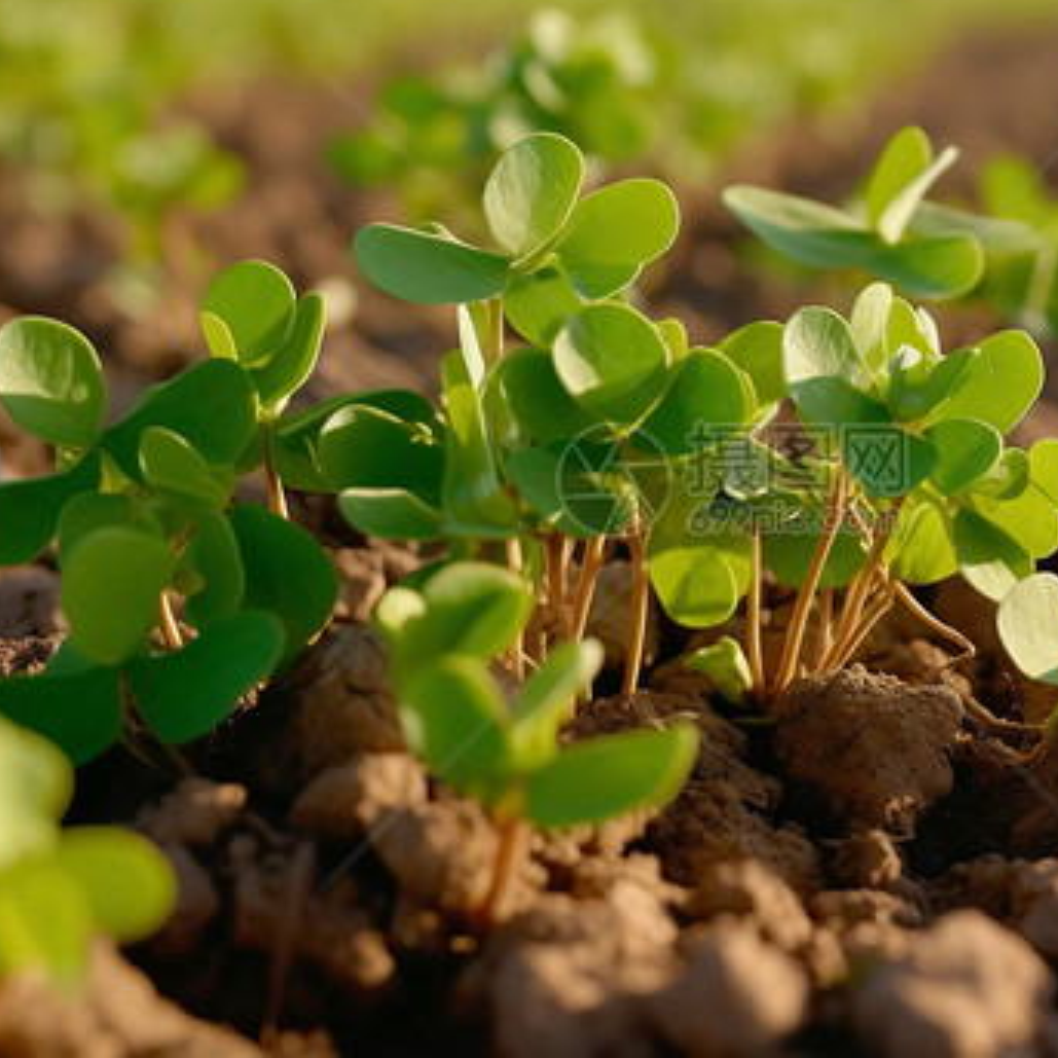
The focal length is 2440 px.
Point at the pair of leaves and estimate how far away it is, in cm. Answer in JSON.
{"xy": [519, 726], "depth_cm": 25.4}
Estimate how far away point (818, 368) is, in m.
0.290
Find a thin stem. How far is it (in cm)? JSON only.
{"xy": [809, 584], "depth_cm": 31.4}
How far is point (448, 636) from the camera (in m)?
0.267
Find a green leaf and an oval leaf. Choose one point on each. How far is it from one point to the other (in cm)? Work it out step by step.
Green leaf: pixel (57, 704), depth ≈ 28.0 cm
Oval leaf: pixel (47, 380), depth ≈ 29.5 cm
Gap in the image plane ≈ 3.8 cm
Depth gap = 29.5 - 28.0 = 1.5 cm
Distance = sqrt(gap in the image plane^2 + depth gap^2) = sqrt(3.8^2 + 1.5^2) = 4.1 cm
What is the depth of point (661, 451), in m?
0.291
